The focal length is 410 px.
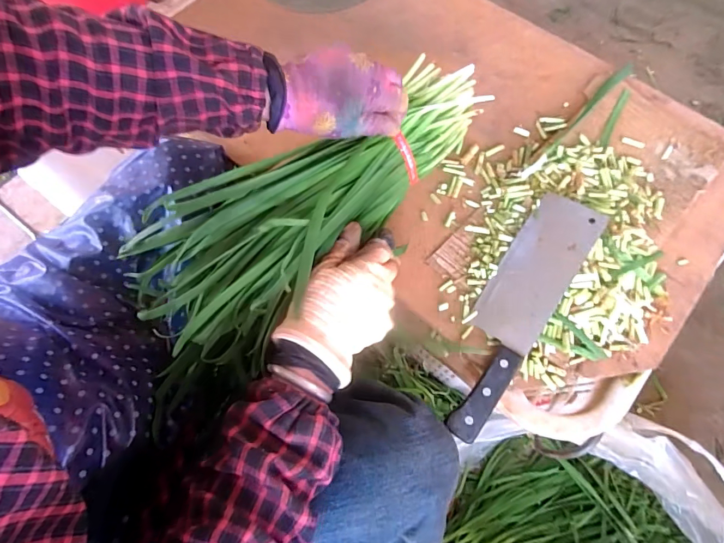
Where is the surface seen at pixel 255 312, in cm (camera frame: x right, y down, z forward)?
(-9.8, 3.8, 38.1)

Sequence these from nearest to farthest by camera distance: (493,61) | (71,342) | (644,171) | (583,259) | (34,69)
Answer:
(34,69) < (71,342) < (583,259) < (644,171) < (493,61)

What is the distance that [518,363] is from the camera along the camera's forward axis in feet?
1.334

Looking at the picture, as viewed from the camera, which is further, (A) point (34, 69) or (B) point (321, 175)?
(B) point (321, 175)

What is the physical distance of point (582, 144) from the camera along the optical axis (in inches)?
19.55

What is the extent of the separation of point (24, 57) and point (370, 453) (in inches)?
14.54

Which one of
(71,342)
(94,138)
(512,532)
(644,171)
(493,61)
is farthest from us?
(512,532)

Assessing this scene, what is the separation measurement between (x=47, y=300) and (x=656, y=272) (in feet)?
2.064

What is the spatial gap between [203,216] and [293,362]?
0.186 metres

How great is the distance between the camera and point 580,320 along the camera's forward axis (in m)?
0.420

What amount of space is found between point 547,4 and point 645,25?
267 millimetres

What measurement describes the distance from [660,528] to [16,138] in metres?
0.977

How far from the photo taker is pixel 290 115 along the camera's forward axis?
36.4 centimetres

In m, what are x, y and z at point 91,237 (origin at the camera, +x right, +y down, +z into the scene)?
(-0.283, -0.035, 0.434)

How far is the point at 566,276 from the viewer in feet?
1.384

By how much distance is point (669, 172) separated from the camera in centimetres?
49.7

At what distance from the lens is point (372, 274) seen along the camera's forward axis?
37.0cm

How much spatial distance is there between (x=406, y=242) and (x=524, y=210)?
136 millimetres

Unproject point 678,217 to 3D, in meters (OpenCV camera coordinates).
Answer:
(0.361, -0.061, 0.473)

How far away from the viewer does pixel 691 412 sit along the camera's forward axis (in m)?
0.753

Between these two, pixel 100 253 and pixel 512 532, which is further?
pixel 512 532

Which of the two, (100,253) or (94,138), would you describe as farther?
(100,253)

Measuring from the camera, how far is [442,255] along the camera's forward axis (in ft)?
1.498
